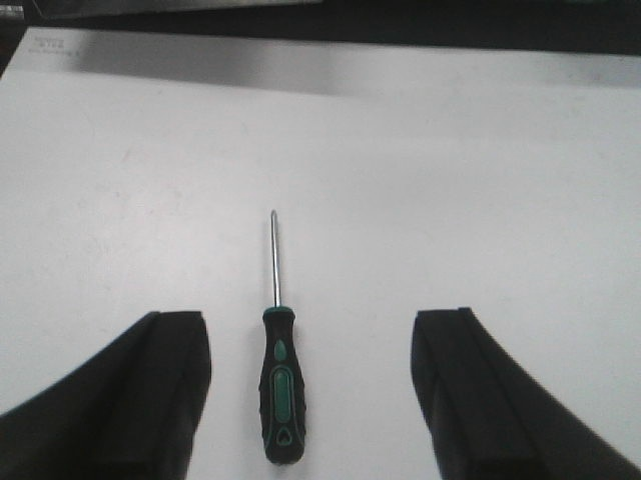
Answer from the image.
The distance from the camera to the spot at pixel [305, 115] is 0.536 meters.
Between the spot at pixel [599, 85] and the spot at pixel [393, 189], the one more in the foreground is the spot at pixel [393, 189].
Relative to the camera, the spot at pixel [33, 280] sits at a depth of 0.406 meters.
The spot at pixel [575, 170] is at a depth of 0.514 meters.
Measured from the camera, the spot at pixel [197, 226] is 0.447 meters away.
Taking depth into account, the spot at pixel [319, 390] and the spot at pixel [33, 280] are 0.248 meters apart.
